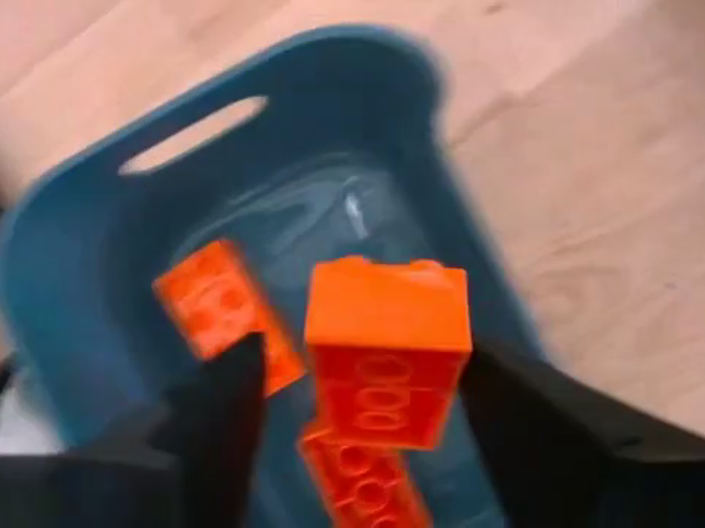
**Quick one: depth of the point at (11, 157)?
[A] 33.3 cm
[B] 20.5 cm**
B

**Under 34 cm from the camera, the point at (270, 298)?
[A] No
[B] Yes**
B

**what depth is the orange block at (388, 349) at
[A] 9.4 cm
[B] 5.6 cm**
A

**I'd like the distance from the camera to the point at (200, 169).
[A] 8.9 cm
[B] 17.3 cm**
B

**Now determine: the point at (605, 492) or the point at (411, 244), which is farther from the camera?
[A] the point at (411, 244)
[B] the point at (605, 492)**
A

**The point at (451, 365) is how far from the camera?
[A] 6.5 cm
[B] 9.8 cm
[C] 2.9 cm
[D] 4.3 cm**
B

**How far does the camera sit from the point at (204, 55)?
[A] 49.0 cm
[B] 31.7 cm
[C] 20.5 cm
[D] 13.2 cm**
C

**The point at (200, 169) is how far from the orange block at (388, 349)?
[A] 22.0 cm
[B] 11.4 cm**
B

